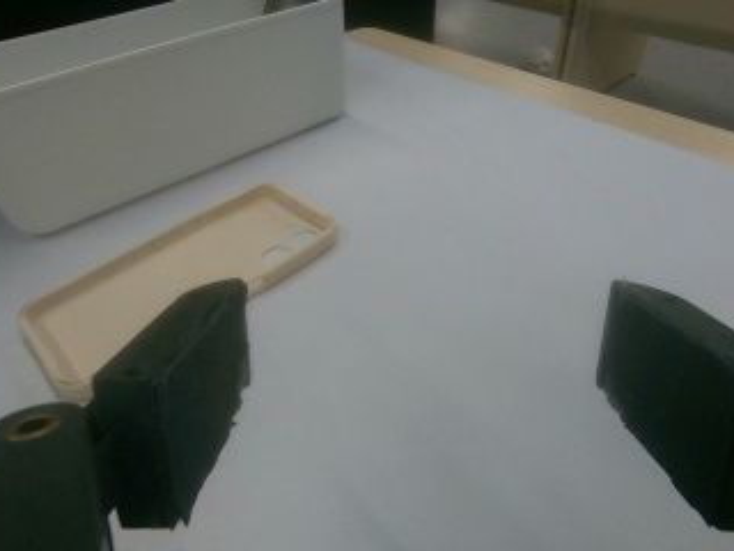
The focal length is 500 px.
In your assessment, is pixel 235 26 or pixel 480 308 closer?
pixel 480 308

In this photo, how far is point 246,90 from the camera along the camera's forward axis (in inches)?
14.07

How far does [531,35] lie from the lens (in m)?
2.376

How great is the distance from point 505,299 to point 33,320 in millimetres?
253

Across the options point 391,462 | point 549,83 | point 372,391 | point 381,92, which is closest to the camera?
point 391,462

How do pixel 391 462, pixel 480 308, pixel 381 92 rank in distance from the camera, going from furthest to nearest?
pixel 381 92, pixel 480 308, pixel 391 462

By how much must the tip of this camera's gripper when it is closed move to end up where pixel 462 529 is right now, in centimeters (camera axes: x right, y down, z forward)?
(2.3, 8.6, 6.8)

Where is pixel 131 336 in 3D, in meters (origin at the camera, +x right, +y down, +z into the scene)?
(-0.120, 0.031, 0.258)

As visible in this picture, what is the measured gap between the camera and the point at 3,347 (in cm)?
26.3

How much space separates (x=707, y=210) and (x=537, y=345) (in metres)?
0.163

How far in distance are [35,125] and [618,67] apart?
2.204 meters

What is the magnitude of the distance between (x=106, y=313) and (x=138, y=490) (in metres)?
0.235

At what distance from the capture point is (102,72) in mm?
297

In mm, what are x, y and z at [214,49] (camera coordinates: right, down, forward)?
(-100, -149, 329)

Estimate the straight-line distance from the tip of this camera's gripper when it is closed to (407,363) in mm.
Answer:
129

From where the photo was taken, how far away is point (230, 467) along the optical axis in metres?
0.205

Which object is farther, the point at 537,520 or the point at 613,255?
the point at 613,255

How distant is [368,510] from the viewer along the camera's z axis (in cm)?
18.7

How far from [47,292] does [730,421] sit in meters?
0.310

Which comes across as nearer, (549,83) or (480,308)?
(480,308)

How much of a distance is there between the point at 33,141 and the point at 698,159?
1.416 ft

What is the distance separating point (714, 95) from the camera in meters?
1.884

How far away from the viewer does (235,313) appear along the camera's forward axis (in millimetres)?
88

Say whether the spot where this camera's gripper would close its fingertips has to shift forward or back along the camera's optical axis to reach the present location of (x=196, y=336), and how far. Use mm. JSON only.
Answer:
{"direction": "back", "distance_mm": 38}

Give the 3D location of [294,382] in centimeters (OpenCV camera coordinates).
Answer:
(-3.3, 5.0, 23.3)

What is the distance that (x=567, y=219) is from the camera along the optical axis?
1.006 feet

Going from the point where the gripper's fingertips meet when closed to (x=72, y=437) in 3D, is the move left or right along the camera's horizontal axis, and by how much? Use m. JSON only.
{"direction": "left", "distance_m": 0.046}
